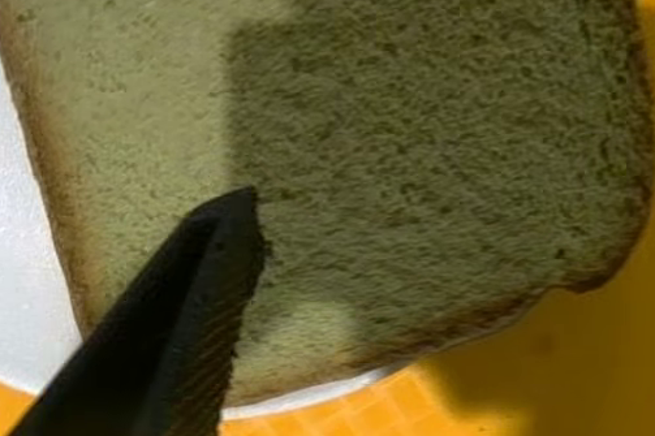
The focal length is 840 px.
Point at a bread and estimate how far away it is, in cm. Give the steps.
Location: (350, 43)
Opposite edges: (41, 183), (647, 81)
Apparent size = √((647 - 41)² + (183 - 81)²) = 615 px
Actual size ≈ 12.4 cm
Distance = focal length · actual size / apparent size = 840 · 12.4 / 615 = 16.9 cm
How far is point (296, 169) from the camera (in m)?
0.167
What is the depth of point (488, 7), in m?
0.161
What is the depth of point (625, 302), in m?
0.224
